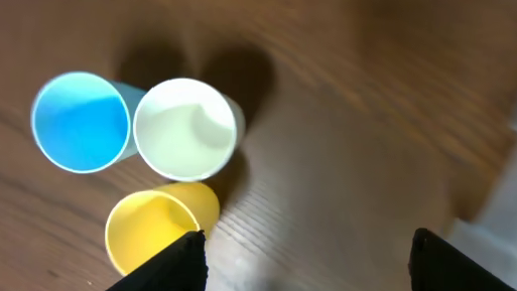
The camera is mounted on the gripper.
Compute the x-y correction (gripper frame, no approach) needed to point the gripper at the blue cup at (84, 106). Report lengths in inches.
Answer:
You'd move 7.6 inches left and 1.4 inches down.
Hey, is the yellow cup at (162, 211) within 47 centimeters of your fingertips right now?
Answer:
Yes.
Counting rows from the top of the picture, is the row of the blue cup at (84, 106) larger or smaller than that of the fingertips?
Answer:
The row number is smaller for the blue cup at (84, 106).
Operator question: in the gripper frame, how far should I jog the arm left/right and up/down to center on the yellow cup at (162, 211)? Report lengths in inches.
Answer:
Shift 5.3 inches left and 5.5 inches down.
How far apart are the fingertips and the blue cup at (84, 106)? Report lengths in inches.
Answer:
11.0 inches away.
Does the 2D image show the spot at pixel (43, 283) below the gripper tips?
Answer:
Yes.
